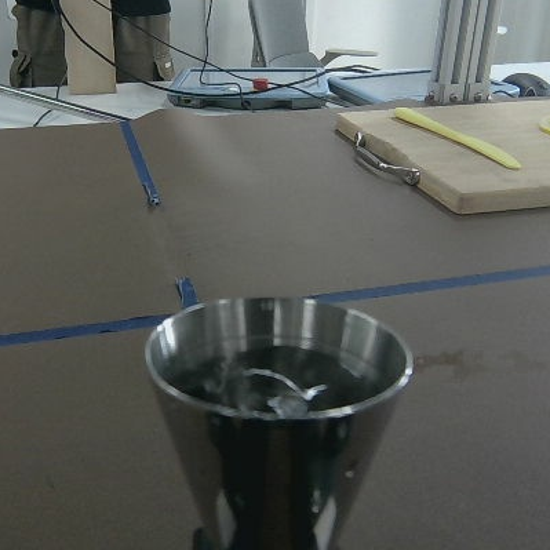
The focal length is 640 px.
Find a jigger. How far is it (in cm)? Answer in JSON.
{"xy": [257, 439], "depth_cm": 15.4}
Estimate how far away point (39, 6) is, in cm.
153.2
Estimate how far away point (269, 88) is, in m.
1.153
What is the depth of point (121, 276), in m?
0.389
